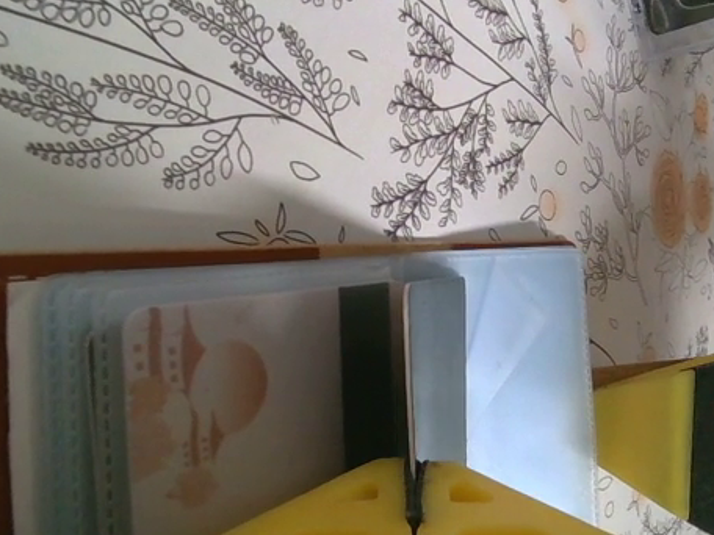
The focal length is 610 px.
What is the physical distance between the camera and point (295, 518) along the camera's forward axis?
73 mm

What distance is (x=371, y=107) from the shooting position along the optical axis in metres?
0.123

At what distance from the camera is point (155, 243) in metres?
0.094

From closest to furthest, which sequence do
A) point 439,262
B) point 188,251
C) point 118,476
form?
point 118,476 < point 188,251 < point 439,262

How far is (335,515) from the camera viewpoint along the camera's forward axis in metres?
0.073

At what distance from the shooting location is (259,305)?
0.288 ft

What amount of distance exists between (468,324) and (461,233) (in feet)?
0.082

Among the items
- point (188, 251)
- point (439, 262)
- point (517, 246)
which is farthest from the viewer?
point (517, 246)

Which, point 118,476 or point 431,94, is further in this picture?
point 431,94

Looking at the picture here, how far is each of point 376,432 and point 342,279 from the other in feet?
0.085

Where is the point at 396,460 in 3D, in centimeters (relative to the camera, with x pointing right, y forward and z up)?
(0.6, 8.9, -2.8)

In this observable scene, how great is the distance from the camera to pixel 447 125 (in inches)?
5.49

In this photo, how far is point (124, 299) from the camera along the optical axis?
76mm

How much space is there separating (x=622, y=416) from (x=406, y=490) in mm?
98

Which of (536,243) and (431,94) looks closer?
(431,94)

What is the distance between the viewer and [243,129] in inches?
4.07

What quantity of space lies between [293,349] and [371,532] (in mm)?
31

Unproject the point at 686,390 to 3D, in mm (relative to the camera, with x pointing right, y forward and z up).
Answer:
(80, 141, -30)

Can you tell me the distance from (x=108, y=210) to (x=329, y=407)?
0.043 meters

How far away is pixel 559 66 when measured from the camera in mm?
174

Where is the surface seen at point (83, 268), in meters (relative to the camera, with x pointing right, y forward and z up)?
(-0.036, 0.084, 0.000)

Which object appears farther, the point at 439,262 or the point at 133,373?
the point at 439,262

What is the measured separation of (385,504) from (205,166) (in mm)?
58
